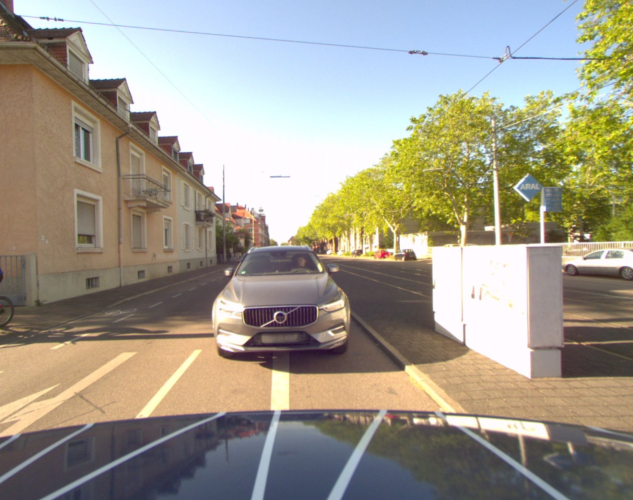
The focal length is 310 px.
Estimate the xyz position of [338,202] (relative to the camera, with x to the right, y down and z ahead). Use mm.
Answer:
(4325, -10878, 73972)

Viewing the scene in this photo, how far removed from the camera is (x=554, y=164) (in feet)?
87.1

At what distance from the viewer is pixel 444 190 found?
3496 cm

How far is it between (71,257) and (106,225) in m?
2.60

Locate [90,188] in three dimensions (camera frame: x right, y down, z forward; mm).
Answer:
(-8699, -2367, 10936)

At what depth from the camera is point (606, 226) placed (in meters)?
27.2

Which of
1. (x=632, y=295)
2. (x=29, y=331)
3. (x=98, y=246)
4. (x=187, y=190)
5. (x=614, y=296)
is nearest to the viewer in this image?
(x=29, y=331)

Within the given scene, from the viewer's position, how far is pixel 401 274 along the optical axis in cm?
1793

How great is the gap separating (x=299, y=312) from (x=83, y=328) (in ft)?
20.6

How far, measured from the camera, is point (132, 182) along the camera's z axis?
1489cm

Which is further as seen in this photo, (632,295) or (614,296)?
(632,295)

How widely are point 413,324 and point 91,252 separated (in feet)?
37.2

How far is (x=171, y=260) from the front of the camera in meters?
19.6

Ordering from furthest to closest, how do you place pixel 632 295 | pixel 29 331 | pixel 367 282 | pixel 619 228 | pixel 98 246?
pixel 619 228, pixel 367 282, pixel 98 246, pixel 632 295, pixel 29 331

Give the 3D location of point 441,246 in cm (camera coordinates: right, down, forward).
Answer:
(1687, -48, 4618)

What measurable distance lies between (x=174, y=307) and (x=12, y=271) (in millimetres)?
4766

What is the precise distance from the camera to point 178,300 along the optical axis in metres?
10.7

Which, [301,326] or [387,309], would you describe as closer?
[301,326]

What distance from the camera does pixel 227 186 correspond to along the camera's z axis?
36933 millimetres

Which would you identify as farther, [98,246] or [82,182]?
[98,246]

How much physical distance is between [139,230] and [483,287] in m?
16.2

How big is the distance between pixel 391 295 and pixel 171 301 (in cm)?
757

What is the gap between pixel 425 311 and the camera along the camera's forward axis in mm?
7812
